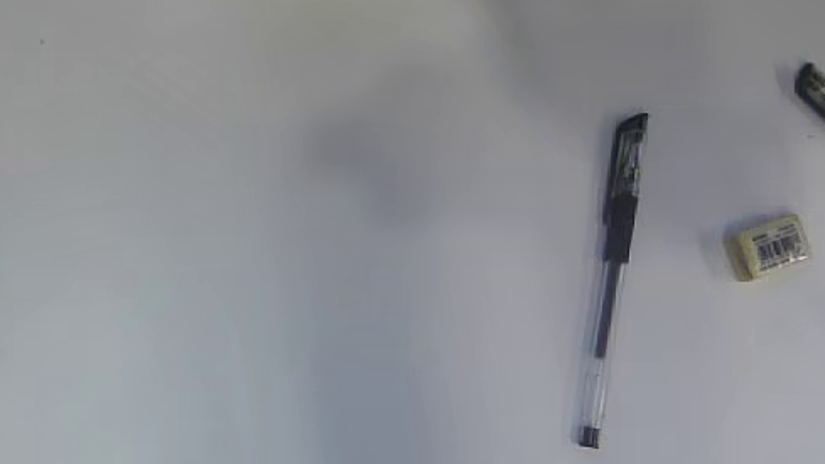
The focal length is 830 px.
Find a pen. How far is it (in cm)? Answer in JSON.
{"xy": [620, 206], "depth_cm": 37.1}
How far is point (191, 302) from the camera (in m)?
0.35
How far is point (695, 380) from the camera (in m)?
0.38
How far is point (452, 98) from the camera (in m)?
0.37
